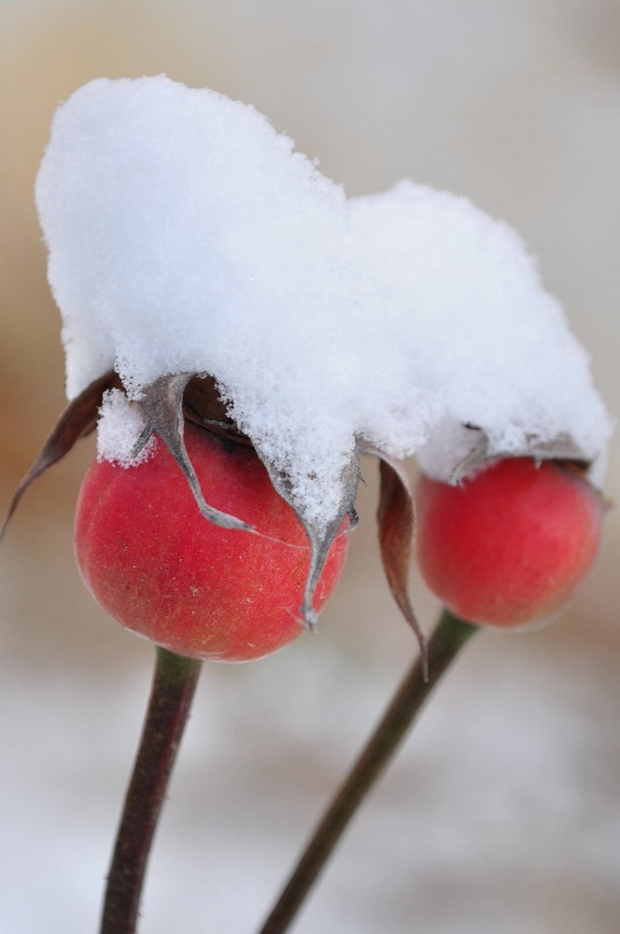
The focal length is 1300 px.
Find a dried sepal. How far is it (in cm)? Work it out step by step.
Pixel: (397, 535)
Edges: (384, 451), (425, 679)
Span in the image = √((425 - 384)² + (679 - 451)²) = 232 px
True span ≈ 1.7 cm
Distance from the camera = focal length × true span / span in the image = 1300 × 1.7 / 232 = 9.5 cm
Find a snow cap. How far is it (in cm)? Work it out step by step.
Pixel: (298, 295)
Edges: (41, 178), (606, 435)
Span in the image = √((606 - 41)² + (435 - 178)²) = 621 px
True span ≈ 4.4 cm
Distance from the camera = focal length × true span / span in the image = 1300 × 4.4 / 621 = 9.2 cm
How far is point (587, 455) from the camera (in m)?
0.116
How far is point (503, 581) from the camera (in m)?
0.117
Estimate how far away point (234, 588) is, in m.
0.090
